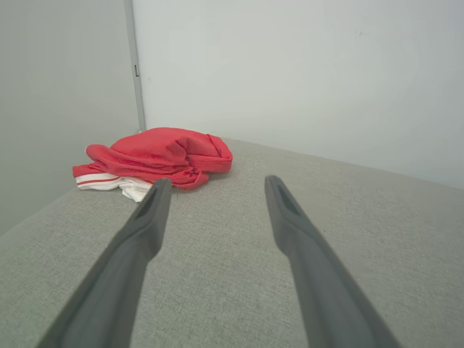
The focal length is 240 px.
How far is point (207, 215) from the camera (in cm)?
30.4
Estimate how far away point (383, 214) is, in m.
0.321
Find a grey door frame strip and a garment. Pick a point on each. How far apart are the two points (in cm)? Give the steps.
Grey door frame strip: at (139, 97), depth ≈ 82.7 cm
Garment: at (176, 153), depth ≈ 32.4 cm
Gap across the image ≈ 33.1 cm
Depth gap = 82.7 − 32.4 = 50.3 cm
Straight-line distance = √(gap across the image² + depth gap²) = √(33.1² + 50.3²) = 60.2 cm
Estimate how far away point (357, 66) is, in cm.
56.5
